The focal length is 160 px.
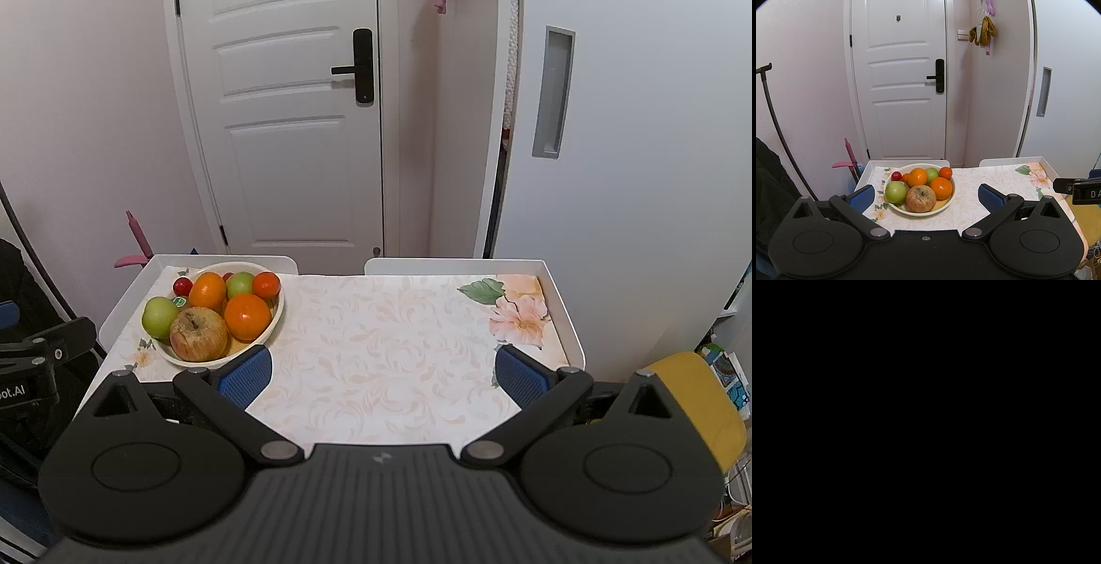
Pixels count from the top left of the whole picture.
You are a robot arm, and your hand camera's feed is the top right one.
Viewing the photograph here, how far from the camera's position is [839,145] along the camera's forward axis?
1.07m

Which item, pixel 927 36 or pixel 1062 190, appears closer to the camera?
pixel 1062 190

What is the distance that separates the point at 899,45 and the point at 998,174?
3.684ft

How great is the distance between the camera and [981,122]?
0.99 metres

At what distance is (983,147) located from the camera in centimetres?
98.5

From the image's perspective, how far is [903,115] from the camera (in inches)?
52.56

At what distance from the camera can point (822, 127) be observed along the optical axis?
853 millimetres

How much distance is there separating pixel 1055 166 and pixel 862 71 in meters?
1.48

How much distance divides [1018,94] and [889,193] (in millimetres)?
559

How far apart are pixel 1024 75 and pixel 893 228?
628 millimetres

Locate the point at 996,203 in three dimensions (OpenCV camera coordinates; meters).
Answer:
(0.050, 0.039, 0.102)

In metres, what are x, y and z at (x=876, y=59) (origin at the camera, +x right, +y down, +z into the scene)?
(-0.394, -0.702, 1.085)

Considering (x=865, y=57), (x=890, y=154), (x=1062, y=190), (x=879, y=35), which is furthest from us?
(x=890, y=154)

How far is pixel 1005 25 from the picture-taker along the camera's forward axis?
473 millimetres

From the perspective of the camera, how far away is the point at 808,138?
0.71m

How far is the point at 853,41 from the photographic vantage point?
38.89 inches

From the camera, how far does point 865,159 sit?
1.55m

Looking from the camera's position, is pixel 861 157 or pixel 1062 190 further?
pixel 861 157

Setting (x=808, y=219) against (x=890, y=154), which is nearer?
(x=808, y=219)

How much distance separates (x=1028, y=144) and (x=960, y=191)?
373mm

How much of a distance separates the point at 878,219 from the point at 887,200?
0.06 metres

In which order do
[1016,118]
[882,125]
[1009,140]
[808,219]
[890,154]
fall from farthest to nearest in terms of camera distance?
[890,154] > [882,125] > [1009,140] > [1016,118] > [808,219]

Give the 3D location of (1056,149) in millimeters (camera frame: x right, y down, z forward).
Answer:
(630, 1, 591)
